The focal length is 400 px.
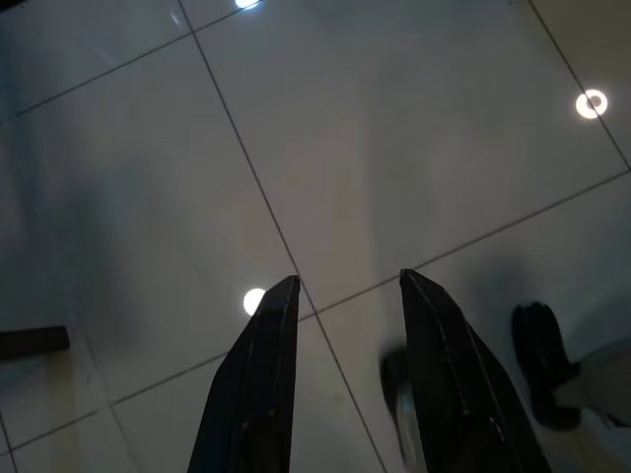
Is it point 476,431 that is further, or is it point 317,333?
point 317,333

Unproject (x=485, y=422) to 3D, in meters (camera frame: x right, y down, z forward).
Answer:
(0.027, 0.031, 0.068)

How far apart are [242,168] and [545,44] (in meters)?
0.580

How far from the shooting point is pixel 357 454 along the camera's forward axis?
63.5cm

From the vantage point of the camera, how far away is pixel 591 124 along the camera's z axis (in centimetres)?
68.2

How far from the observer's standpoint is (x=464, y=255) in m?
0.661

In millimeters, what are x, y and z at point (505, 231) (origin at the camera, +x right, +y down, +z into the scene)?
(296, -10, 665)

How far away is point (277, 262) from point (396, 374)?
0.256 meters

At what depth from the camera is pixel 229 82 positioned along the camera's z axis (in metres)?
0.726

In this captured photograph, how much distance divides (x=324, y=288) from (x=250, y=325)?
0.585 meters

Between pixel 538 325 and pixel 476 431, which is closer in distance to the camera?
pixel 476 431

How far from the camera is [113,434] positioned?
0.691 metres

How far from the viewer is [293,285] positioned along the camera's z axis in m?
0.104

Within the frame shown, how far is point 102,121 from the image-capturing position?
78.8 centimetres

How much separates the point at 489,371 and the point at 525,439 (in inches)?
0.49

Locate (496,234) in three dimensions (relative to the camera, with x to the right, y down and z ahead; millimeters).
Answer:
(281, -6, 665)

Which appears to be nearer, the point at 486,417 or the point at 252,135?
the point at 486,417

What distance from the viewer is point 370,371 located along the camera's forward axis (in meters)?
0.649

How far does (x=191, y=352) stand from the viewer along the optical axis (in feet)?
2.243

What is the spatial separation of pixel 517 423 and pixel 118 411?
30.50 inches

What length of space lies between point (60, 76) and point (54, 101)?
5.2 centimetres
